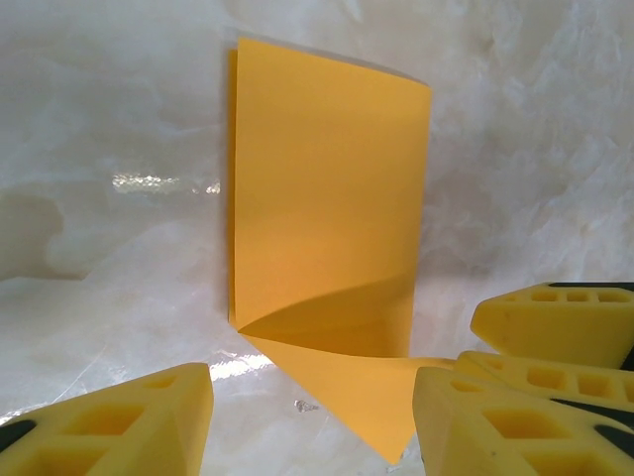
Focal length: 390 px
How big is the paper along its longest side? Give it in centimeters. Digits only. Answer: 15.2
